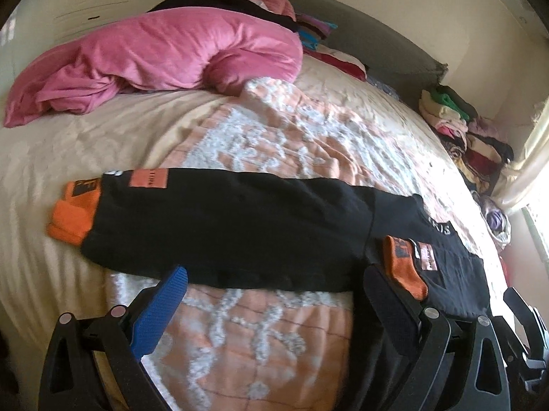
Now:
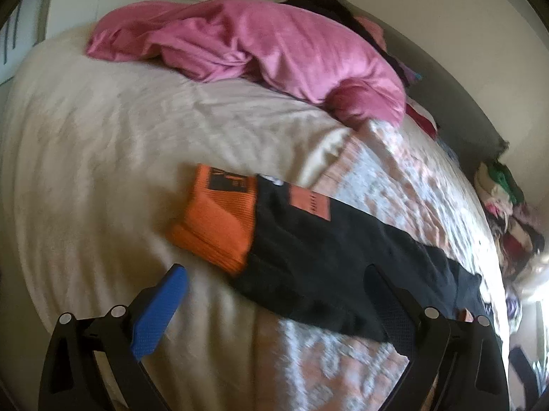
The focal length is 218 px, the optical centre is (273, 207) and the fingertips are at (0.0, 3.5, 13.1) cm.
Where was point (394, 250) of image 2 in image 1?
[248, 194]
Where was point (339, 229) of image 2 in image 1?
[175, 192]
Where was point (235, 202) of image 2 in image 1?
[87, 199]
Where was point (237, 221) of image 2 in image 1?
[85, 211]
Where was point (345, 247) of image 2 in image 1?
[180, 206]
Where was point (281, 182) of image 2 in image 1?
[122, 171]
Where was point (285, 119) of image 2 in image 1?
[150, 115]
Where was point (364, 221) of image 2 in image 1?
[206, 177]
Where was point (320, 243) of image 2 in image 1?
[152, 208]
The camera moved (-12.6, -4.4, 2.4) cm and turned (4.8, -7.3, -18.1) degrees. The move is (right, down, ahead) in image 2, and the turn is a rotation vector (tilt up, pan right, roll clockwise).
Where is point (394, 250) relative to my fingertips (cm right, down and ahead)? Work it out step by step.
In image 1: (248, 194)
Lens distortion: too large to triangulate
Depth ≈ 20.6 cm
Right of the camera ≈ 13.0 cm
Down from the camera ≈ 4.6 cm
Offset = (right, down, depth) − fingertips = (13.0, 4.6, 20.6) − (0.0, 3.5, 13.1) = (13.0, 1.1, 7.5) cm
Between the fingers? no
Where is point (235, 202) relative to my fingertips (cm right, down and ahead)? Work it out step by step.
In image 1: (87, 199)
Lens distortion: too large to triangulate
Depth ≈ 15.4 cm
Right of the camera = (x − centre x) × depth / focal length = (235 − 273) × 15.4 / 218 = -2.7 cm
Down from the camera = (y − centre y) × depth / focal length = (202 − 207) × 15.4 / 218 = -0.4 cm
Offset = (right, down, depth) − fingertips = (-2.7, -0.4, 15.4) − (0.0, 3.5, 13.1) = (-2.7, -3.9, 2.3) cm
Between the fingers? no
